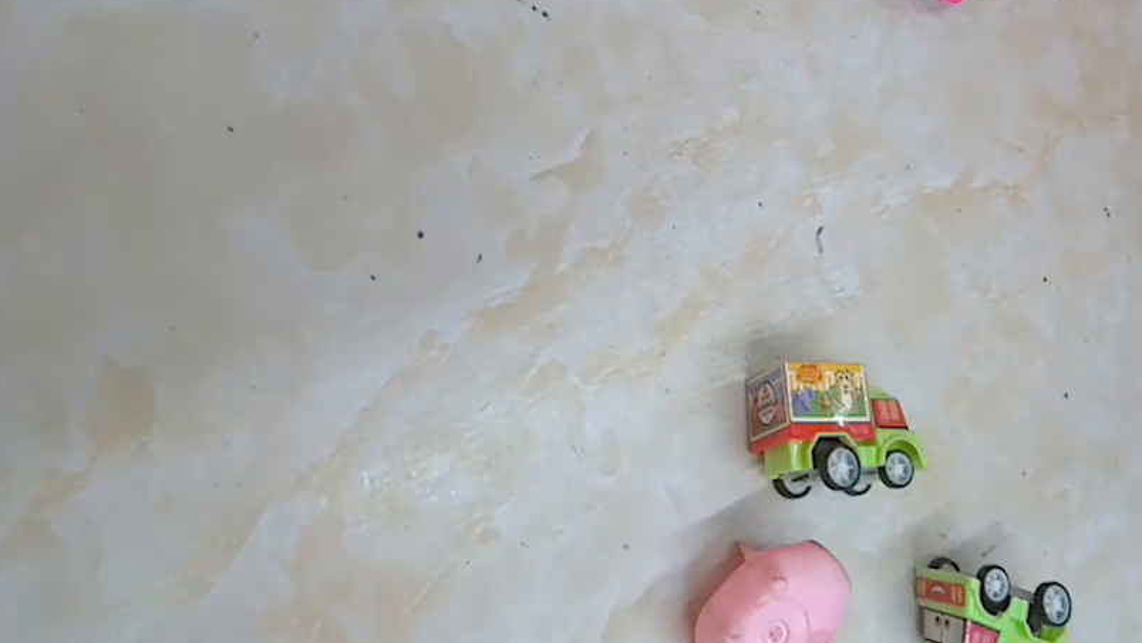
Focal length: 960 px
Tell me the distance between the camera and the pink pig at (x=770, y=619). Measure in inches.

The depth is 11 in.

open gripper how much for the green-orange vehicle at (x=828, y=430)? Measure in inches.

I'd estimate 2 in.

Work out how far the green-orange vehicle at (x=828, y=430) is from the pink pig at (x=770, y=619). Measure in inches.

About 2 in.

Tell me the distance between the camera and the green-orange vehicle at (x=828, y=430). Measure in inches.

Maybe 11 in.

